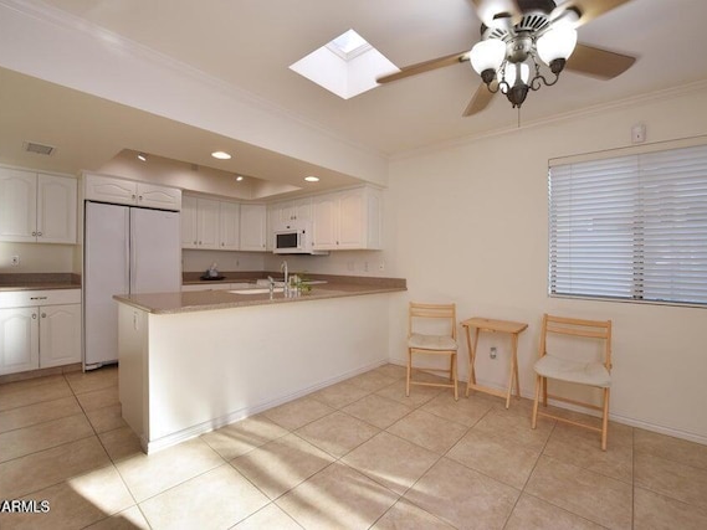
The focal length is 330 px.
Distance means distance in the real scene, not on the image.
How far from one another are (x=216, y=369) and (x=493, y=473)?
193 centimetres

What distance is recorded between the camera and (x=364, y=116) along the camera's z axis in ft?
9.34

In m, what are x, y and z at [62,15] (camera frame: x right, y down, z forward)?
(-1.48, -1.28, 1.73)

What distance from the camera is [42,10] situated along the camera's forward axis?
1687mm

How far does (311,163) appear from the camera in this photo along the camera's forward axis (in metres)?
3.06

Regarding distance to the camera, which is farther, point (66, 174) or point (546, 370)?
point (66, 174)

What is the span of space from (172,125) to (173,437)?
2.07 metres

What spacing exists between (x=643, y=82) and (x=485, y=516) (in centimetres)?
293

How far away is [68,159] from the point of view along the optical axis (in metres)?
3.20

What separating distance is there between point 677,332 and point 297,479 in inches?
110

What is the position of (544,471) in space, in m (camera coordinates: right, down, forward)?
(1.13, 1.22, 1.95)

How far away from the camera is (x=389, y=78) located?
69.6 inches

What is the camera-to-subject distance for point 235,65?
214 cm

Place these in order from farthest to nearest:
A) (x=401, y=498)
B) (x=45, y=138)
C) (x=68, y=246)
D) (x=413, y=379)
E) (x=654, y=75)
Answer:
(x=68, y=246), (x=413, y=379), (x=45, y=138), (x=654, y=75), (x=401, y=498)

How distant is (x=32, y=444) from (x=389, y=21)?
10.9ft

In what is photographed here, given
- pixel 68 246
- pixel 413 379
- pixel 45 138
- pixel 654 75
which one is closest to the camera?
pixel 654 75

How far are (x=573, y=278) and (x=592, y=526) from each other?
1851 mm

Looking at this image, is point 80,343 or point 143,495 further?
point 80,343

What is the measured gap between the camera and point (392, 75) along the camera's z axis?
68.1 inches

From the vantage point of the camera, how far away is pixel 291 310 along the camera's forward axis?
293 cm

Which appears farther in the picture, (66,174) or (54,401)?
(66,174)

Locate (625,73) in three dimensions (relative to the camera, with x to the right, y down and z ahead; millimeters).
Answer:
(1816, -1276, 2191)

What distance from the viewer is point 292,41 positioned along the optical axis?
1918 millimetres
